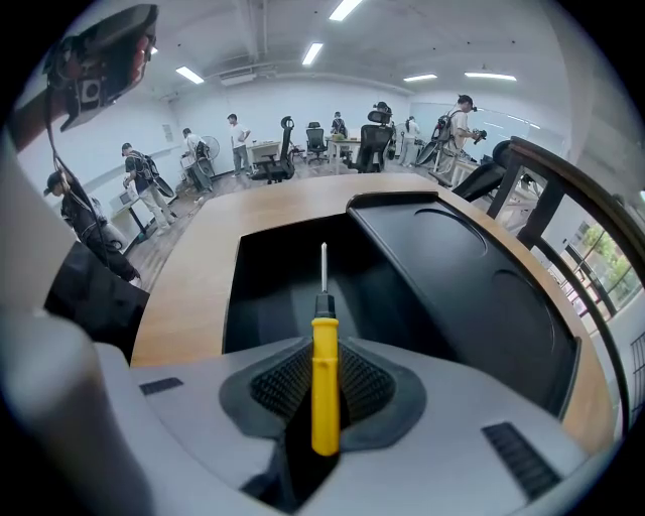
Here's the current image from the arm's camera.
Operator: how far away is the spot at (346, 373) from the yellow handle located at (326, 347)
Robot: A straight line from the yellow handle located at (326, 347) to the spot at (346, 373) would be 25 mm long.
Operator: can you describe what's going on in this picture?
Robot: a gripper is holding a screwdriver with a yellow handle, pointing it toward an open black case on a table. behind it is a bright room with white walls and ceiling lights, where several people are standing around near desks and office chairs. some of them are wearing caps and backpacks.
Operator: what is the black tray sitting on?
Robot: a light wood tabletop
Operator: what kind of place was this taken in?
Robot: a bright indoor office or workshop
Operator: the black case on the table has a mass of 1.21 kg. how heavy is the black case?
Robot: the black case has a mass of 1.21 kg.
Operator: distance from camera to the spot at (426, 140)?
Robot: The camera is separated from the spot at (426, 140) by 3321 mm.
